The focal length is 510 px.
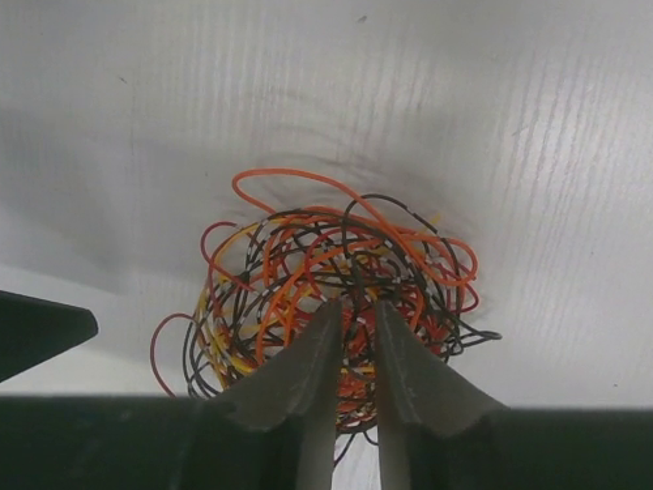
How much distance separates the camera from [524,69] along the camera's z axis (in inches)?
7.41

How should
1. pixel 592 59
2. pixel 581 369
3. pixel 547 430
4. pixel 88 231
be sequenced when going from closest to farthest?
pixel 547 430, pixel 592 59, pixel 581 369, pixel 88 231

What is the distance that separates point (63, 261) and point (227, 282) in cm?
8.5

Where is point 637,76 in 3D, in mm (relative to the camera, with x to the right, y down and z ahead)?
(113, -61, 180)

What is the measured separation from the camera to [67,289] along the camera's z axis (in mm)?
260

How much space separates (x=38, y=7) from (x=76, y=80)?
0.102 feet

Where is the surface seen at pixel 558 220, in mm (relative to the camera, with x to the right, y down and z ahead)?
(92, -10, 199)

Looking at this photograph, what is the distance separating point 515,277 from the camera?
0.209 metres

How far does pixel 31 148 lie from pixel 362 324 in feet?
0.555

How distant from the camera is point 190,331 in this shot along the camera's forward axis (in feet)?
0.815

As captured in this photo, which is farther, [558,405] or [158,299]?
[158,299]

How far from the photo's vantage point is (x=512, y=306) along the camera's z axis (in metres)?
0.213

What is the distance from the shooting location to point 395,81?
0.199m

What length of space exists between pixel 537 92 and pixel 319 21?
3.41 inches

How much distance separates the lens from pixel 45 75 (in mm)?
231

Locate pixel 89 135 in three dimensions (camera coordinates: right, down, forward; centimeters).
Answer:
(-10.3, -4.8, 23.4)

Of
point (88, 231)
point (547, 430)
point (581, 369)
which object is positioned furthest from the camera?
point (88, 231)

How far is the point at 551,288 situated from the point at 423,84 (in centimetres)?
9.7

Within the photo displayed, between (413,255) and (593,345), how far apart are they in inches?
3.48

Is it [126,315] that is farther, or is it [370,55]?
[126,315]

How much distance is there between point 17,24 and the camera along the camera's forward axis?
0.228 meters

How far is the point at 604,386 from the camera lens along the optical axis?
0.214 meters

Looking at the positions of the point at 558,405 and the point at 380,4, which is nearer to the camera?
the point at 380,4
